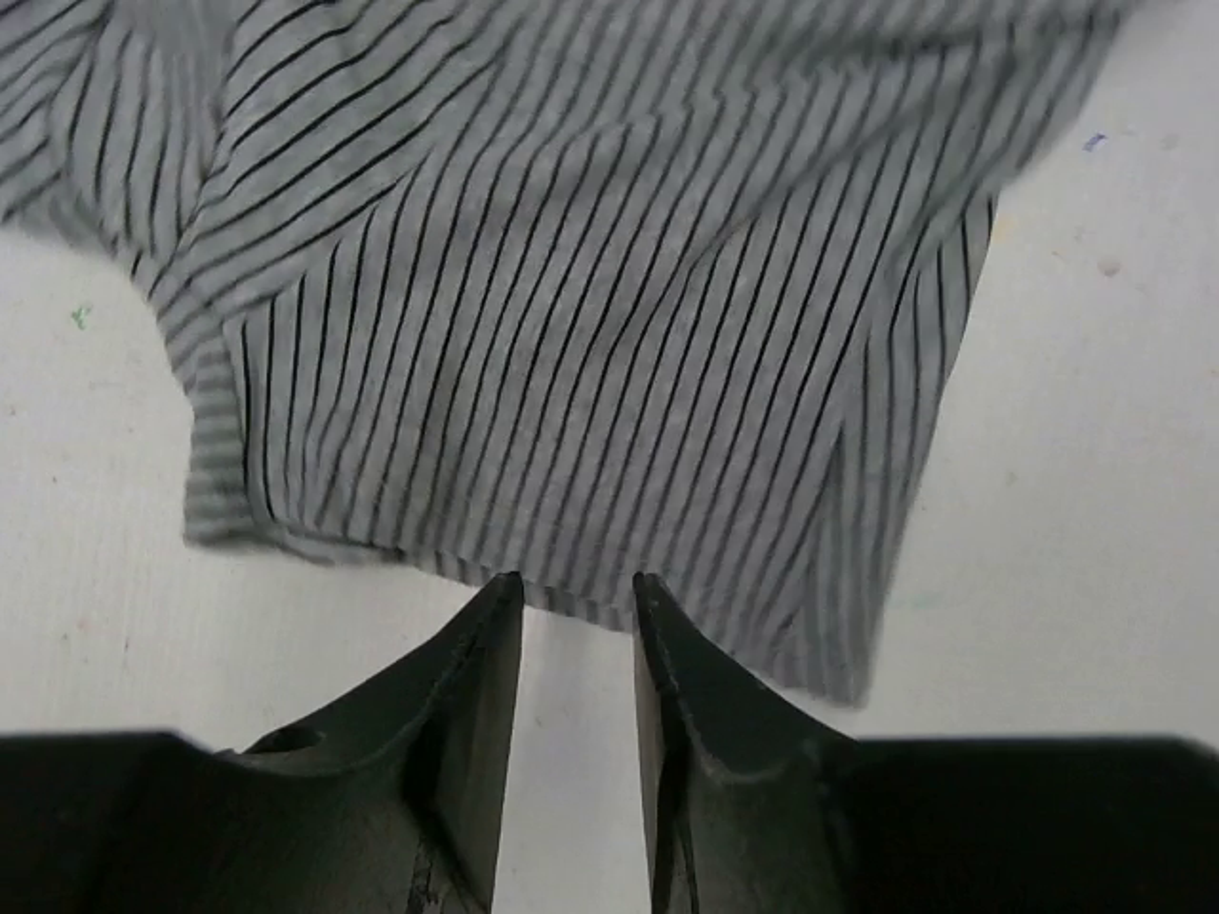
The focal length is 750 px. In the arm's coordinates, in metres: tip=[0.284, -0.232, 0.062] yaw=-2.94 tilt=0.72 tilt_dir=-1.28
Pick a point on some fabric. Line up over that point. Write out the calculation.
Fabric: at (578, 294)
Going straight down, the gripper lands at: (602, 534)
Gap right in the image ≈ -0.007 m
Gap up in the image ≈ 0.062 m
Image right, in the arm's axes = (cos(yaw), sin(yaw)) = (cos(-2.94), sin(-2.94)) = (-0.980, -0.200)
Image up, in the arm's axes = (-sin(yaw), cos(yaw)) = (0.200, -0.980)
Move = gap right * image right + gap up * image up = -0.007 * (-0.980, -0.200) + 0.062 * (0.200, -0.980) = (0.019, -0.059) m
Goal = tip + move = (0.284, -0.232) + (0.019, -0.059) = (0.303, -0.291) m
Length of the move = sqrt(0.019^2 + (-0.059)^2) = 0.062 m
Lined up to begin with (within 0.02 m)? 0.062 >= 0.02, so no
